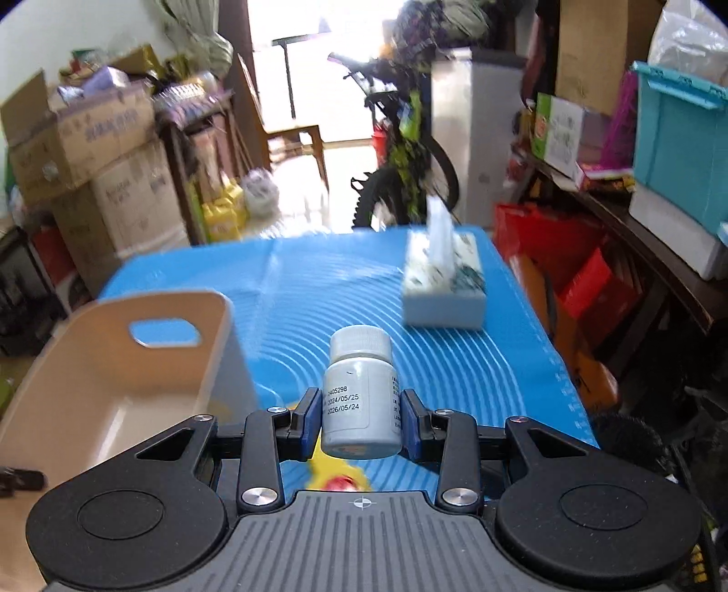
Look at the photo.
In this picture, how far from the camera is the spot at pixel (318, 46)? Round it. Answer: Approximately 86 in.
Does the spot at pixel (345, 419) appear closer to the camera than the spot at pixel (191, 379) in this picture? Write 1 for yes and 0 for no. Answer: 1
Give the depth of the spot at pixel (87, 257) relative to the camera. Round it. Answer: Approximately 32 in.
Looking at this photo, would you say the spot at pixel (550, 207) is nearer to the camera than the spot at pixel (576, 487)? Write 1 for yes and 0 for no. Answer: 0
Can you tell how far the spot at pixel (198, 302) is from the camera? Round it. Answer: Approximately 10 in.
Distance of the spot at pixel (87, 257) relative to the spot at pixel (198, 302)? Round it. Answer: Approximately 37 in.
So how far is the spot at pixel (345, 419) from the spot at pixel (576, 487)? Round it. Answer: Approximately 3 in.
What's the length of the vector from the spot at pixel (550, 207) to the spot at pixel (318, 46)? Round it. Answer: Approximately 98 in.
